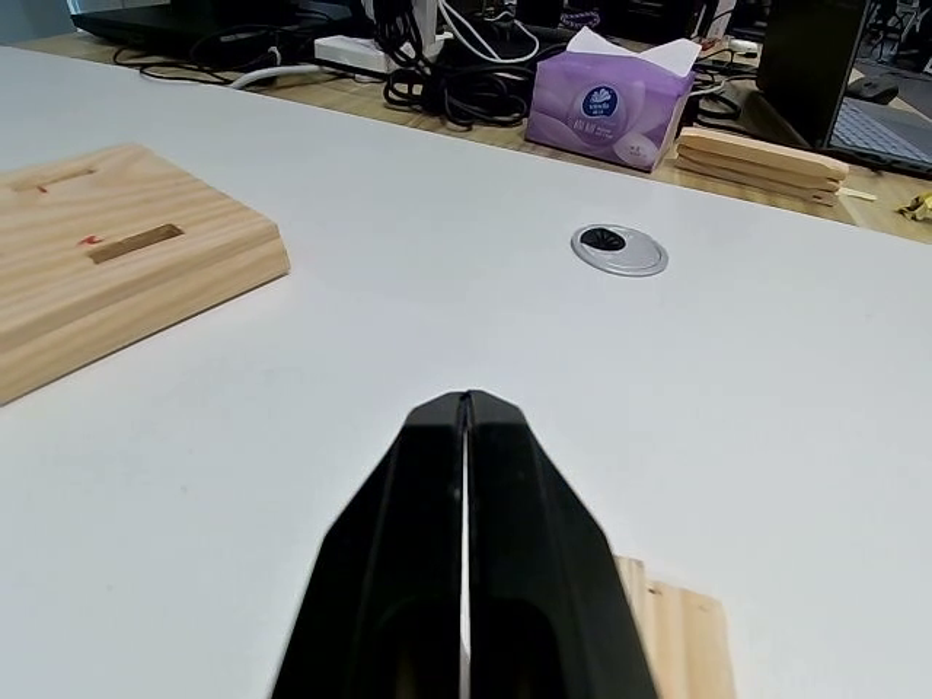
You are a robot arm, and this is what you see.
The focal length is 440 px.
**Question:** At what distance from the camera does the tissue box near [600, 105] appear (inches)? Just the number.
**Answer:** 14.6

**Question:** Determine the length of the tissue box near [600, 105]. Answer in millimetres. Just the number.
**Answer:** 122

